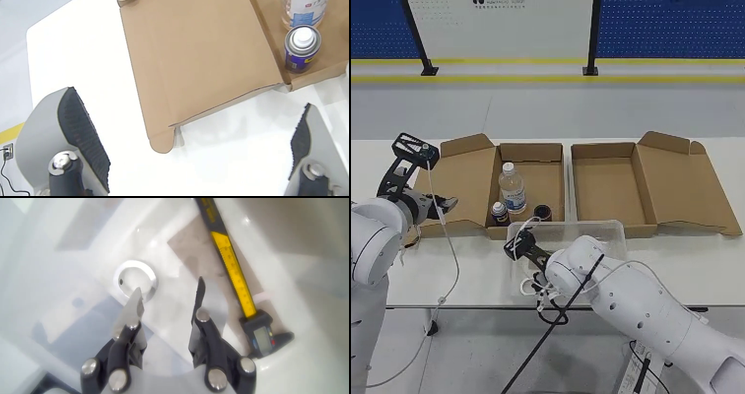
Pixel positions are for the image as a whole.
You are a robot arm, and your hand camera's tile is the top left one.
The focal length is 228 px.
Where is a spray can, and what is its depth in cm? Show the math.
Pixel: (302, 49)
Endpoints: (284, 49), (319, 49)
Size in the image = 319 - 284 = 35 px
Actual size ≈ 4.2 cm
Depth = focal length · actual size / size in the image = 228 · 4.2 / 35 = 27.4 cm
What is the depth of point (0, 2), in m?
2.107
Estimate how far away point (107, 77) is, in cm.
50.5
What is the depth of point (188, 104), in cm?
40.5
